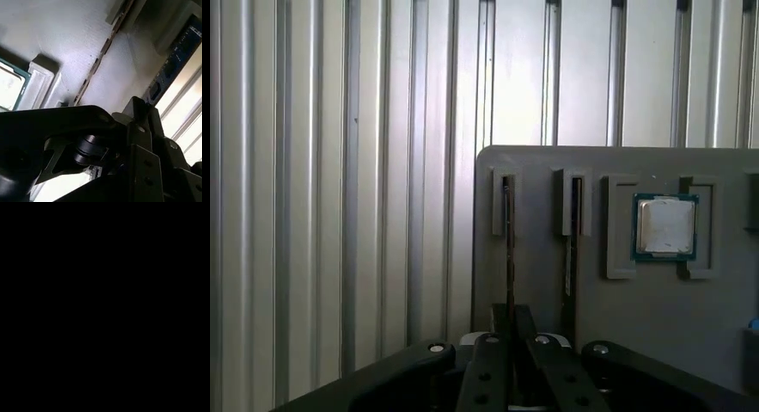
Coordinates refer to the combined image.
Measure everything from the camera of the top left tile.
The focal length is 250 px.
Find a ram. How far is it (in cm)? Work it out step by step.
Location: (176, 59)
Opposite edges: (147, 101), (201, 21)
Apparent size = √((201 - 147)² + (101 - 21)²) = 97 px
Physical size ≈ 5.5 cm
Distance from the camera = focal length × physical size / apparent size = 250 × 5.5 / 97 = 14.2 cm
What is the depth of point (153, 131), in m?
0.130
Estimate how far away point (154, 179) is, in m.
0.084
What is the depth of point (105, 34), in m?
0.169
